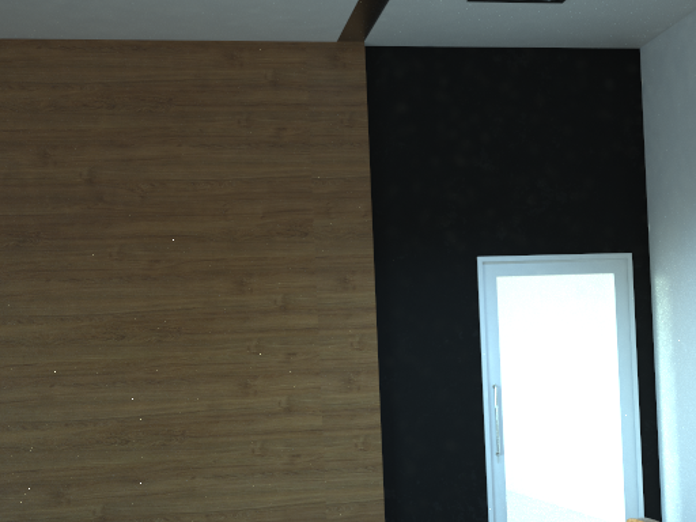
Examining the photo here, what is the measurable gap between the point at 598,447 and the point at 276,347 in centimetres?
253

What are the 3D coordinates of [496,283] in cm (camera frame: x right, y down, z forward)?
(110, 17, 886)

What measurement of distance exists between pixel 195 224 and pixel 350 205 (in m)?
1.10

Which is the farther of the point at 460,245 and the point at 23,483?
the point at 460,245

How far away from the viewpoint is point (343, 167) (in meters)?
8.64

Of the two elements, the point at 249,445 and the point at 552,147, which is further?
the point at 552,147

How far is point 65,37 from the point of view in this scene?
330 inches

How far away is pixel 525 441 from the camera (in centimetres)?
878

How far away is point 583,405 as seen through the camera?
29.1ft

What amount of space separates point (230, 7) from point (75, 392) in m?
2.76

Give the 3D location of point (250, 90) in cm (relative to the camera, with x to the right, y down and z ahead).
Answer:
(-68, -119, 859)

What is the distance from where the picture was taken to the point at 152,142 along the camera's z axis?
8449 millimetres

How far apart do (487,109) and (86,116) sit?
2873mm

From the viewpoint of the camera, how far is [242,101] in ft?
28.1

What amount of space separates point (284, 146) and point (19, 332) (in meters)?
2.23

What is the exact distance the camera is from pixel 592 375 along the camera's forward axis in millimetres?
8908

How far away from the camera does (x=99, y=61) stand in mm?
8451

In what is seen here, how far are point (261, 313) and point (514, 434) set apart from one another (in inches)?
81.5

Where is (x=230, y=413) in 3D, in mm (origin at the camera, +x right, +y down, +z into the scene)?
(-817, 1064, 8346)

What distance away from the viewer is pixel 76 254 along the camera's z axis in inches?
327
